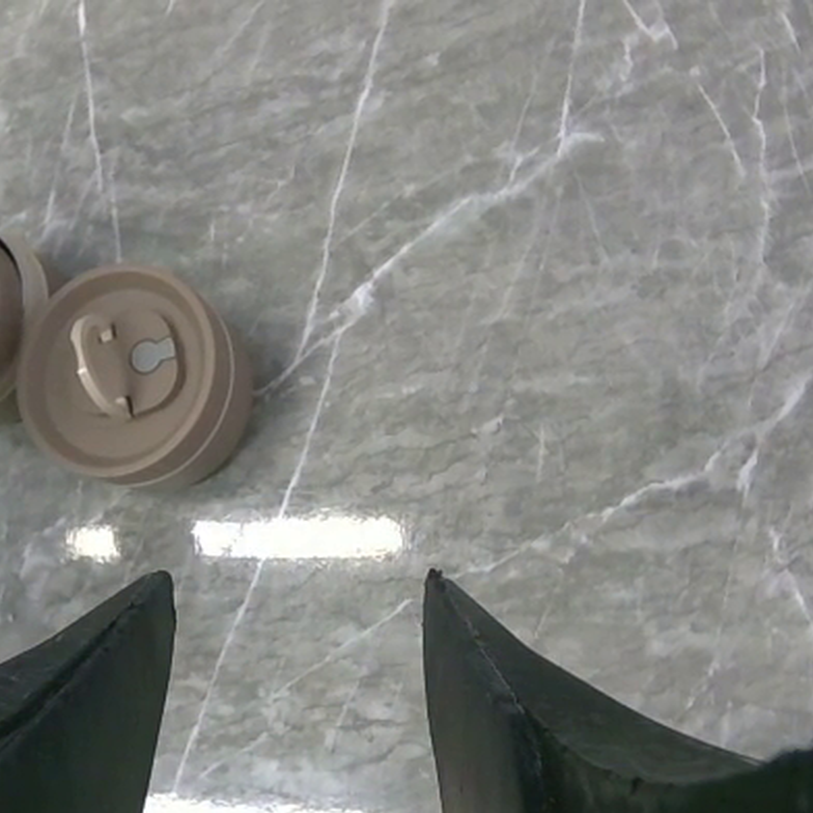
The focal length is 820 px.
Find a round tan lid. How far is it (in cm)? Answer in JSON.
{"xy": [133, 378], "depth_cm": 41.9}
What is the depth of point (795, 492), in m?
0.38
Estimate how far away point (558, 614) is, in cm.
39.9
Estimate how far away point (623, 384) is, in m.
0.41
